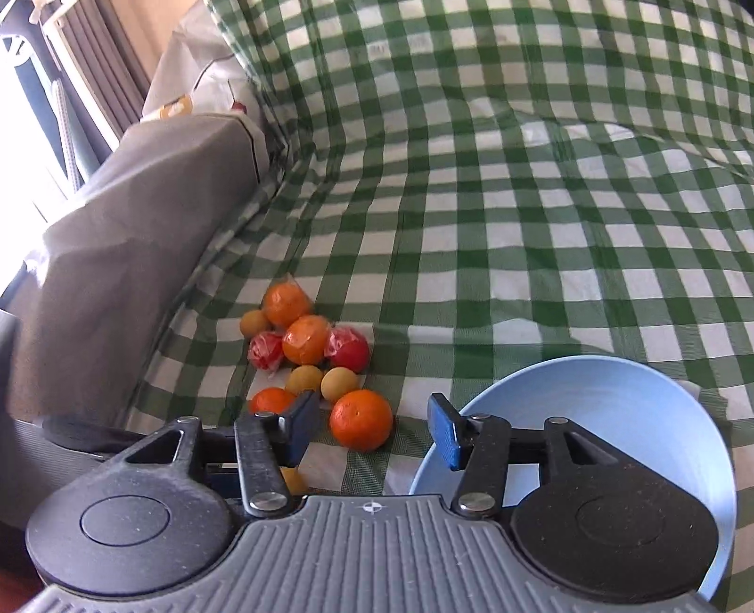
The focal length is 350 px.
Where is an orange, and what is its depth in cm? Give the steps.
Pixel: (362, 416)
Opposite edges: (334, 407), (389, 434)
Apparent span = sqrt((389 - 334)**2 + (434 - 407)**2) = 61 px
Real span ~ 3.8 cm
Distance = focal length * real span / apparent span = 350 * 3.8 / 61 = 21.8 cm
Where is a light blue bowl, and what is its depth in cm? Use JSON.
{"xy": [624, 401], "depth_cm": 17.6}
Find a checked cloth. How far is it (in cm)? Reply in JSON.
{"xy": [498, 186], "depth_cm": 35.7}
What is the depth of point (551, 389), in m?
0.193
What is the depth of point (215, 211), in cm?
37.6
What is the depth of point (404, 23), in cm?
37.3
